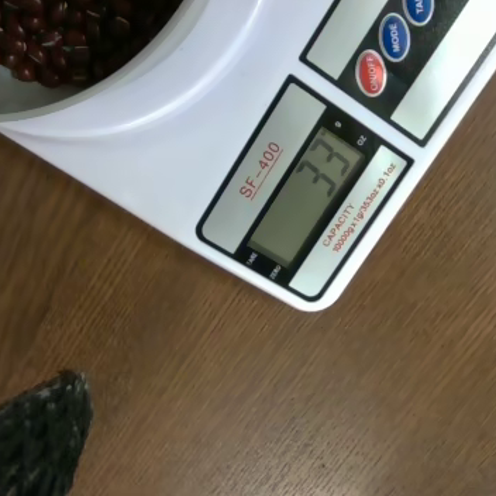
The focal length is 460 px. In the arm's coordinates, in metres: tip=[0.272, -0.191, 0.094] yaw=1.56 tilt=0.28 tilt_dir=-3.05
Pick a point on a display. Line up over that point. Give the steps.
Display: pixel (319, 178)
Going straight down, the gripper lands at: (316, 289)
Offset right in the image ≈ 0.001 m
Offset up in the image ≈ 0.044 m
Image right, in the arm's axes = (cos(yaw), sin(yaw)) = (cos(1.56), sin(1.56)) = (0.011, 1.000)
Image up, in the arm's axes = (-sin(yaw), cos(yaw)) = (-1.000, 0.011)
Move = offset right * image right + offset up * image up = 0.001 * (0.011, 1.000) + 0.044 * (-1.000, 0.011) = (-0.044, 0.001) m
Target = tip + move = (0.272, -0.191) + (-0.044, 0.001) = (0.228, -0.190) m
Distance to move = sqrt((-0.044)^2 + 0.001^2) = 0.044 m
Lined up to begin with (within 0.02 m)? 0.044 >= 0.02, so no
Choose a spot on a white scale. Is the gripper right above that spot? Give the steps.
White scale: pixel (262, 145)
Going straight down, the gripper lands at: (316, 289)
Offset right in the image ≈ -0.020 m
Offset up in the image ≈ 0.056 m
Image right, in the arm's axes = (cos(yaw), sin(yaw)) = (cos(1.56), sin(1.56)) = (0.011, 1.000)
Image up, in the arm's axes = (-sin(yaw), cos(yaw)) = (-1.000, 0.011)
Move = offset right * image right + offset up * image up = -0.020 * (0.011, 1.000) + 0.056 * (-1.000, 0.011) = (-0.056, -0.019) m
Target = tip + move = (0.272, -0.191) + (-0.056, -0.019) = (0.216, -0.210) m
Distance to move = sqrt((-0.056)^2 + (-0.019)^2) = 0.059 m
Lined up (within 0.02 m)? 0.059 >= 0.02, so no
